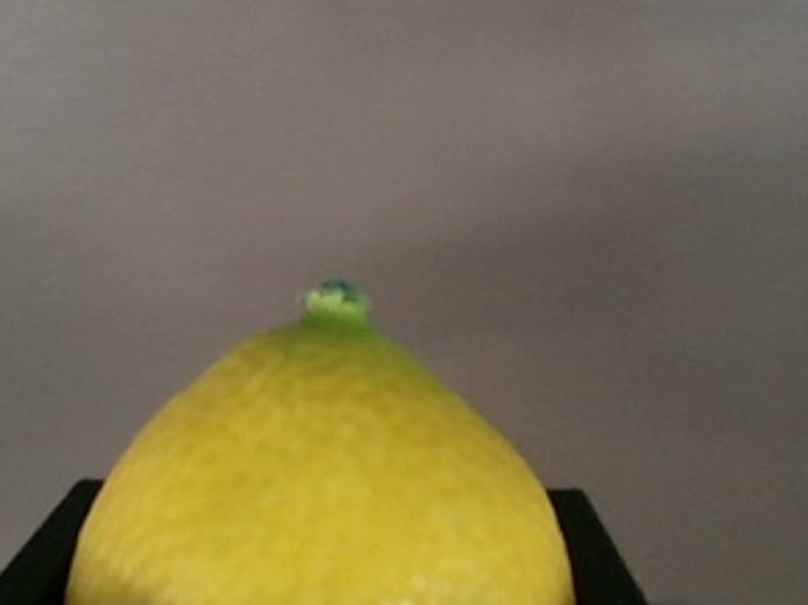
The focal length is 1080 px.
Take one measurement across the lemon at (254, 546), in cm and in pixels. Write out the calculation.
True span: about 5.4 cm
Edge pixels: (79, 546), (561, 546)
Span in pixels = 561 - 79 = 482 px
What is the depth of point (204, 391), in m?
0.128
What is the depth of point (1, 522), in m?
0.299
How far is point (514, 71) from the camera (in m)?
0.294
